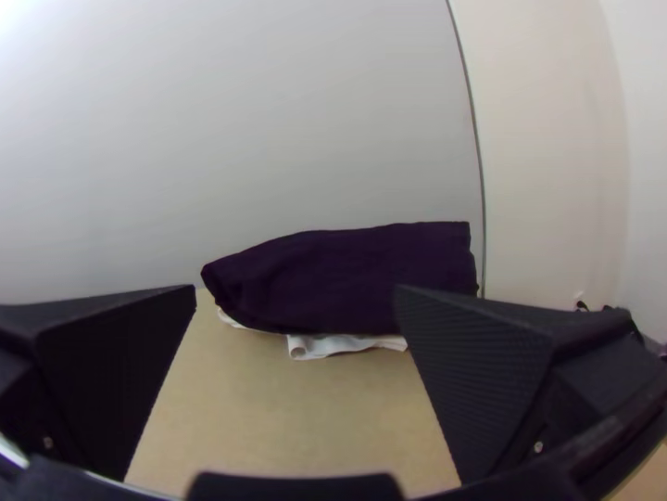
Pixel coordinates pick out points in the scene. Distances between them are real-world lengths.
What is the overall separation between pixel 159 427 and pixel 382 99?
27.28 inches

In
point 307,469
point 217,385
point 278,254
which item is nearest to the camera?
point 307,469

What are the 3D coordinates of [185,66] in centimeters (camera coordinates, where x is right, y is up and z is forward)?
(-30.4, 38.1, 53.1)

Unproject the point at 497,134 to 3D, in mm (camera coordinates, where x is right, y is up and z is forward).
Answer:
(414, 271, 677)

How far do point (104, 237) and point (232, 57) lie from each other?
49.6 cm

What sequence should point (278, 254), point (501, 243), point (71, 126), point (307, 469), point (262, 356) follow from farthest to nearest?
point (501, 243), point (71, 126), point (278, 254), point (262, 356), point (307, 469)

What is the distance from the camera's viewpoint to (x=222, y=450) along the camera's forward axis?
0.687 ft

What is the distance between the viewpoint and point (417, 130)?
67.1 cm

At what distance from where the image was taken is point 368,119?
0.642 metres

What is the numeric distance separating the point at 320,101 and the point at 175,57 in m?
0.332

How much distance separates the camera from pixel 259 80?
574 millimetres

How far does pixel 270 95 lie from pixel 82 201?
50.0 cm

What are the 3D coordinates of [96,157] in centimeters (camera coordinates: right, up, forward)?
(-52.2, 19.5, 54.0)

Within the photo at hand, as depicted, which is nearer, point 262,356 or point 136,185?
point 262,356

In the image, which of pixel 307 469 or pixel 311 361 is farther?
pixel 311 361

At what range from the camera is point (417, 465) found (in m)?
0.182

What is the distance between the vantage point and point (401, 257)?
0.348 m

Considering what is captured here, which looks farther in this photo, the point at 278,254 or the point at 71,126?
the point at 71,126

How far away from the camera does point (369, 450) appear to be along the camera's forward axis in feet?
0.667

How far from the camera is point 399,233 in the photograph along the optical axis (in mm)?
405

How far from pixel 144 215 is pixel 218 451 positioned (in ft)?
1.838

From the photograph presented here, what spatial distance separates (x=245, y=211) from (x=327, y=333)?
0.406 metres

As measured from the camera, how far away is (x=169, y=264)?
641 mm
